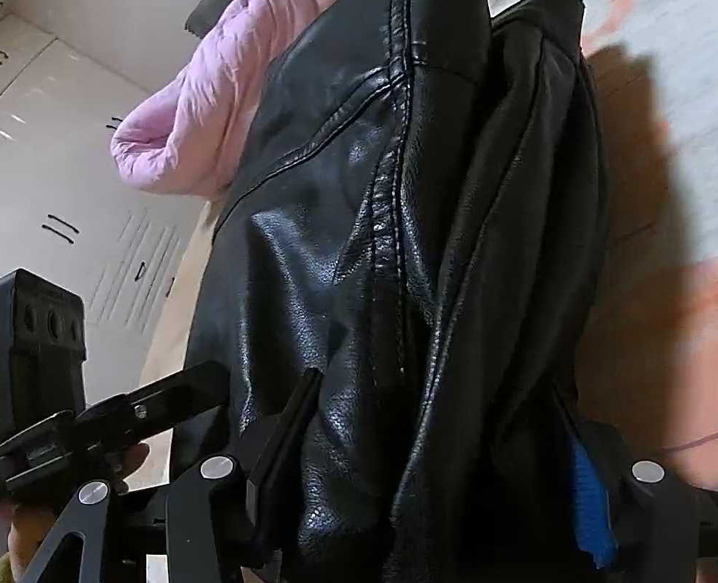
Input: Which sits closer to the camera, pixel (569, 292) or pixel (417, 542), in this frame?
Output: Pixel (417, 542)
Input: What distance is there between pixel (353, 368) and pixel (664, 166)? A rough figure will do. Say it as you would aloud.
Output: Thirteen centimetres
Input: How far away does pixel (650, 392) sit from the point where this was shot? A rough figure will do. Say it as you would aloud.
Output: Ten centimetres
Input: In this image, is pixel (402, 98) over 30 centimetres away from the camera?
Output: No
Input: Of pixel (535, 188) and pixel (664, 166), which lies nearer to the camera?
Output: Pixel (535, 188)
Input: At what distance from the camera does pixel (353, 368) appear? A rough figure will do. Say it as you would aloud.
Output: Nine centimetres
